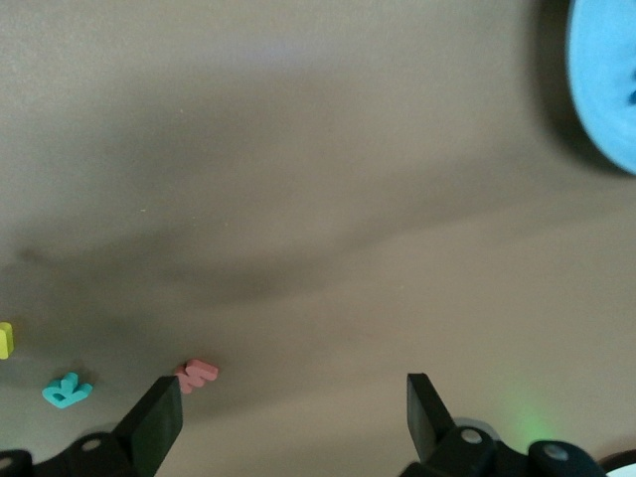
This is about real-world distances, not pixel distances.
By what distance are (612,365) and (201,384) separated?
0.353 metres

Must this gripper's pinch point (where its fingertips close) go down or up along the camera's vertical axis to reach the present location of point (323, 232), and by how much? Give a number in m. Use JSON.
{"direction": "up", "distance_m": 0.065}

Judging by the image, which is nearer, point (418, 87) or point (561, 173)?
point (418, 87)

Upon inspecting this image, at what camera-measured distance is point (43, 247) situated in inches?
10.05

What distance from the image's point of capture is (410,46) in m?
0.202

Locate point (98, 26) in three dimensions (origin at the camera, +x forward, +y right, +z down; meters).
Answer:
(0.193, -0.112, -0.108)

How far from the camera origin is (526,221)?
257 millimetres

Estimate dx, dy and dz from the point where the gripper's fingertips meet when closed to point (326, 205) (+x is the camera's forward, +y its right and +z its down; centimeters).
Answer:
(8.3, 1.5, -8.2)

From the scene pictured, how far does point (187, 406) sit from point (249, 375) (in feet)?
0.233

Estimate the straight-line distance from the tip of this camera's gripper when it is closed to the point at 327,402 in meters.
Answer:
0.201

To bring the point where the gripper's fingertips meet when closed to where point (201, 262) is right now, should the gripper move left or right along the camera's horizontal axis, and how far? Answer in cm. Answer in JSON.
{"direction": "left", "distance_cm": 7.1}

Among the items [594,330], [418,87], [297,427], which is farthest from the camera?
[297,427]

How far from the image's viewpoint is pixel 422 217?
25.4 cm

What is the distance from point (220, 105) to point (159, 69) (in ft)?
0.117

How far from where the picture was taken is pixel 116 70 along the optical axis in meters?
0.203

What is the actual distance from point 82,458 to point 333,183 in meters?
0.182

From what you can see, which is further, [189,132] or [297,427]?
[297,427]

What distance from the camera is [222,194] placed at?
0.790ft

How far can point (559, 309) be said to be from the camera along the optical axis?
0.297m

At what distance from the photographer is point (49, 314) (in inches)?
11.17

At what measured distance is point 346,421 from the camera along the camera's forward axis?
14.12 inches

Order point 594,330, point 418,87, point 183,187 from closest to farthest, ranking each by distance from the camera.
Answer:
point 418,87, point 183,187, point 594,330

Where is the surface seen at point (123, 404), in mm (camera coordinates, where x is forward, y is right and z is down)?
(336, -173, 146)

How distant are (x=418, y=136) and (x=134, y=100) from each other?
0.162 metres

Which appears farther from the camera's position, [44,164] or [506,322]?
[506,322]

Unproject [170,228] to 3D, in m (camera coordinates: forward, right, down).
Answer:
(0.251, -0.098, -0.008)

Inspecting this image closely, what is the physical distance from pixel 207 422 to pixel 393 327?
0.197 metres
